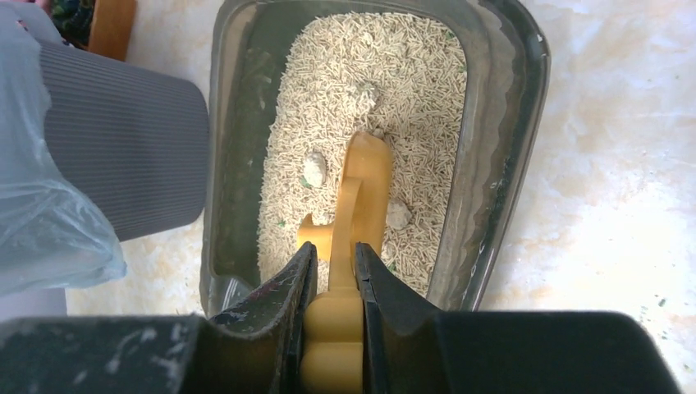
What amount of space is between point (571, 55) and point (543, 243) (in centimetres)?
13.8

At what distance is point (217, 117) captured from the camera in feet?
1.01

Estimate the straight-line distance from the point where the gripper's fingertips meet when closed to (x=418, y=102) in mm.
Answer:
181

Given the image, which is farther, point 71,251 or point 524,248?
point 71,251

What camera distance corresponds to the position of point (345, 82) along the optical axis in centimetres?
31.7

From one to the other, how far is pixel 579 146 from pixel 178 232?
1.604 ft

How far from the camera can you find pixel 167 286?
1.757ft

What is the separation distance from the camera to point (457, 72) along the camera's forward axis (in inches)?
10.77

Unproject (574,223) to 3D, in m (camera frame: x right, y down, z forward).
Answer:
(0.166, 0.018, 0.259)

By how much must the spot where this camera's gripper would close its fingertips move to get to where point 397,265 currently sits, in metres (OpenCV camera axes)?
(0.048, 0.038, 0.166)

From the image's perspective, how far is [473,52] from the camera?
17.8 centimetres

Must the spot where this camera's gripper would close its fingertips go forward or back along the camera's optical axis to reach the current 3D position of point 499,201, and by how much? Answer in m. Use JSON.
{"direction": "forward", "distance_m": 0.075}

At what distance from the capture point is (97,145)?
32.9cm

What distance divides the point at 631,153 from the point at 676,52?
6.5 centimetres

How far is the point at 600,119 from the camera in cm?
24.5

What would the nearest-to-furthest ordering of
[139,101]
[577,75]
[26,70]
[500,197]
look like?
1. [500,197]
2. [577,75]
3. [26,70]
4. [139,101]

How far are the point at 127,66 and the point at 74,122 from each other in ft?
0.34

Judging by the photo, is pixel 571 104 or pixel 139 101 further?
pixel 139 101

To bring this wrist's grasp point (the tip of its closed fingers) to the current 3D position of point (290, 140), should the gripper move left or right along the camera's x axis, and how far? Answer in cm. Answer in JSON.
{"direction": "left", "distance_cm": 5.3}

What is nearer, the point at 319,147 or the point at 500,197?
the point at 500,197

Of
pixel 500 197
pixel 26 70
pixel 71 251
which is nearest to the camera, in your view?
pixel 500 197

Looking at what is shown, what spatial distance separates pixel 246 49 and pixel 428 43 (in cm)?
16.0

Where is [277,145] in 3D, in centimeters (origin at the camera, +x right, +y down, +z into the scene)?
(-7.2, -5.5, 36.1)

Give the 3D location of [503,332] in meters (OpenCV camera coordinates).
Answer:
(0.015, 0.013, 0.033)

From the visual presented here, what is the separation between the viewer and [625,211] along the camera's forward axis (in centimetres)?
24.3

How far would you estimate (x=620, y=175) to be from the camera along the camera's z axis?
242mm

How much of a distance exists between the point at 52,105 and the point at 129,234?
15.6cm
